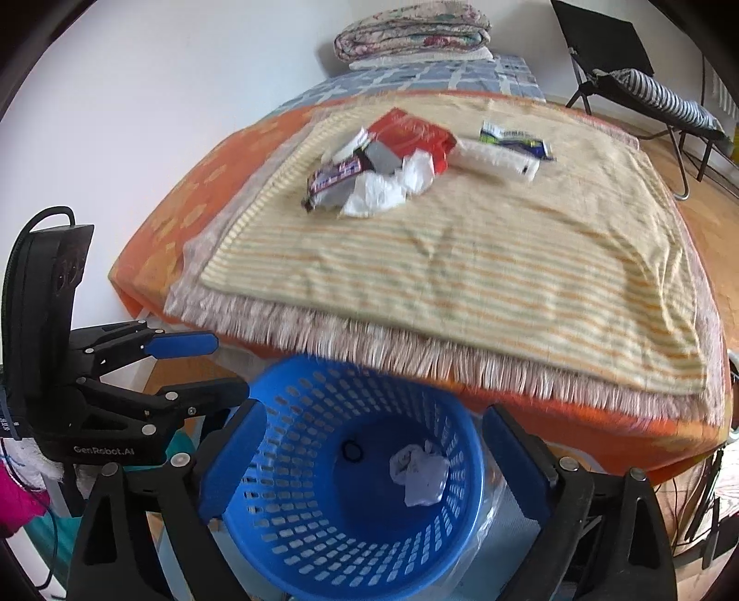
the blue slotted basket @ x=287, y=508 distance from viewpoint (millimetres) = 288
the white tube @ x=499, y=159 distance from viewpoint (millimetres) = 236
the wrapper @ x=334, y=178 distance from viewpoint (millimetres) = 266
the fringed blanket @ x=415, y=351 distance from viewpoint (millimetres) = 190
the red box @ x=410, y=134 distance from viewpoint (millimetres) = 262
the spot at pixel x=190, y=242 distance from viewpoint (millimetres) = 315
